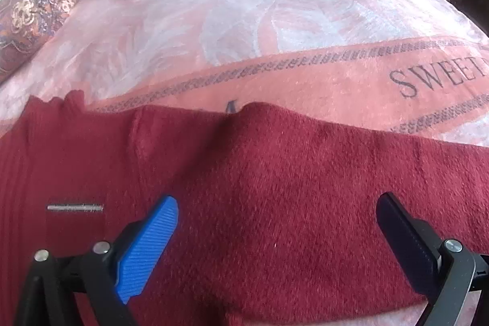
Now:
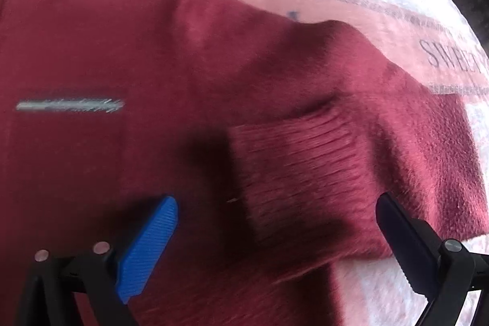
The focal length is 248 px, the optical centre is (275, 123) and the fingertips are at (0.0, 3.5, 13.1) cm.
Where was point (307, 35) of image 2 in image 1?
[226, 128]
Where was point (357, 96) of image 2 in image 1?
[268, 176]
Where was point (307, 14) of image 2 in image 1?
[244, 99]
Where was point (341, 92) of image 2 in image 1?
[247, 178]
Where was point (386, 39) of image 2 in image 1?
[338, 92]
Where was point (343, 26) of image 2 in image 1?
[255, 108]
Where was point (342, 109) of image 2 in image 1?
[249, 195]
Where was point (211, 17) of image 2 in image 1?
[156, 131]
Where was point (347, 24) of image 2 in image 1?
[261, 104]
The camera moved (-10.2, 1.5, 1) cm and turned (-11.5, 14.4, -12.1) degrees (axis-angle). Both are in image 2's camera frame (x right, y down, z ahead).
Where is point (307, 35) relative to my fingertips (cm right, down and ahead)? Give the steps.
In image 1: (226, 128)
Lens distortion: small
Corrected for the turn = (226, 128) rotated by (11.5, -14.4, 12.1) degrees = (160, 57)
Disparity in x = 160 − 307 = -147 px
Pixels from centre = 160 − 275 = -115 px
Depth = (focal length × move right − pixels from centre × move ahead) / disparity = (248 × (-10.2) − (-115) × 1) / (-147) = (-2529.6 − (-115)) / (-147) = -2414.6 / (-147) = 16.4 cm
Right of the camera ≈ 2.2 cm
Down from the camera ≈ -6.2 cm
Offset = (right, down, depth) − fingertips = (2.2, -6.2, 16.4) − (0.0, 3.5, 13.1) = (2.2, -9.7, 3.3) cm
Would the fingertips close on that exact spot? no
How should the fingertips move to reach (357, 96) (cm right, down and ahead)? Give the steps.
In image 1: (268, 176)
Lens distortion: small
Corrected for the turn = (268, 176) rotated by (11.5, -14.4, 12.1) degrees = (199, 117)
Disparity in x = 199 − 357 = -158 px
Pixels from centre = 199 − 275 = -76 px
Depth = (focal length × move right − pixels from centre × move ahead) / disparity = (248 × (-10.2) − (-76) × 1) / (-158) = (-2529.6 − (-76)) / (-158) = -2453.6 / (-158) = 15.5 cm
Right of the camera ≈ 5.3 cm
Down from the camera ≈ -1.8 cm
Offset = (right, down, depth) − fingertips = (5.3, -1.8, 15.5) − (0.0, 3.5, 13.1) = (5.3, -5.3, 2.4) cm
Would the fingertips close on that exact spot? no
